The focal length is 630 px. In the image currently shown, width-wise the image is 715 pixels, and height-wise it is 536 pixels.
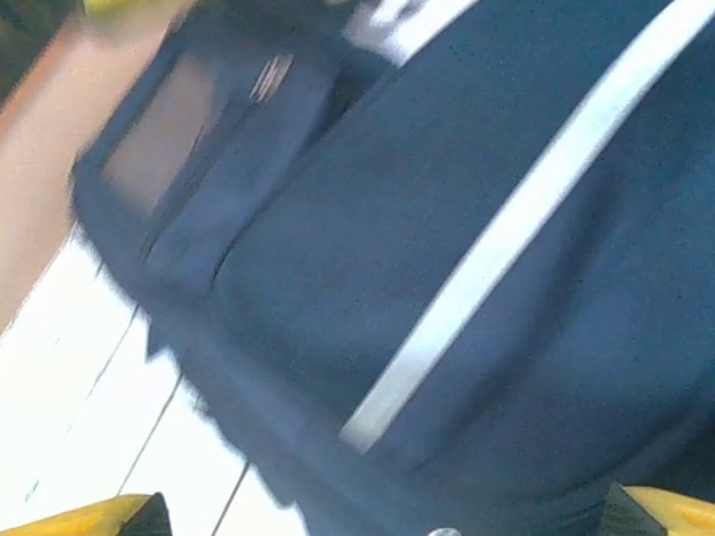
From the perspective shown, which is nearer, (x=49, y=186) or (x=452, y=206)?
(x=452, y=206)

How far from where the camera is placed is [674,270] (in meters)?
0.144

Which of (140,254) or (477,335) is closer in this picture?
(477,335)

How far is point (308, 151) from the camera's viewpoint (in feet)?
0.810

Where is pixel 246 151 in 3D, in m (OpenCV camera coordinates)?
(-0.046, -0.049, 0.266)

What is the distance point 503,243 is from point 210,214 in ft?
0.459

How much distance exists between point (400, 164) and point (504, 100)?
0.137 ft

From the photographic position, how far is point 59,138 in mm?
703

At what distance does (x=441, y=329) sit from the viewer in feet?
0.514

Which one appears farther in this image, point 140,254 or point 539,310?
point 140,254

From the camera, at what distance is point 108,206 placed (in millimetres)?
331

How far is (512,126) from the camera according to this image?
0.674 feet

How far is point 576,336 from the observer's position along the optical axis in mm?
146

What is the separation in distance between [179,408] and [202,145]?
0.665 feet

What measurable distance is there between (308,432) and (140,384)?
1.043 feet

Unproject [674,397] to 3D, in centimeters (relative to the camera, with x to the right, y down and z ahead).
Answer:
(7.0, 2.8, 13.4)

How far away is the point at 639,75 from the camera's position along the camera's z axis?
0.163 metres

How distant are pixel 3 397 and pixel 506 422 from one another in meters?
0.559

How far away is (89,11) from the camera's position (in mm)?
196

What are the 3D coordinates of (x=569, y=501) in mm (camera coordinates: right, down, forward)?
(48, 53, 137)

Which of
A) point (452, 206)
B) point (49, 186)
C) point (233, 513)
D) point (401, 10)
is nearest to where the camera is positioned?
point (452, 206)

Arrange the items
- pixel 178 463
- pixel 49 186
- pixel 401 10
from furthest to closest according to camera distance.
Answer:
pixel 49 186, pixel 178 463, pixel 401 10
